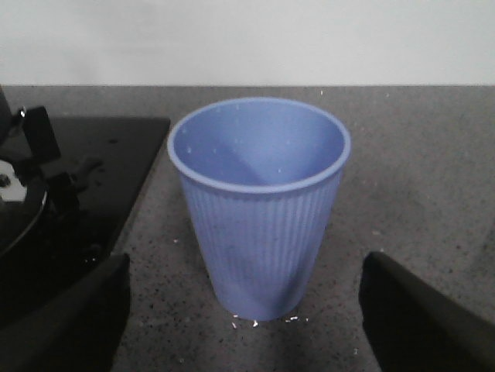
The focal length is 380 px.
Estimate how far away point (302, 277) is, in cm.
19.5
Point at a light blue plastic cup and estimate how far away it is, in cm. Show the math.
Pixel: (260, 162)
Edges: (244, 98), (305, 286)
Apparent size = √((305 - 244)² + (286 - 98)²) = 198 px
Real size ≈ 10.6 cm
Depth = focal length · real size / apparent size = 380 · 10.6 / 198 = 20.3 cm
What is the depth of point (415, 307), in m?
0.083
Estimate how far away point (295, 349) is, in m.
0.198
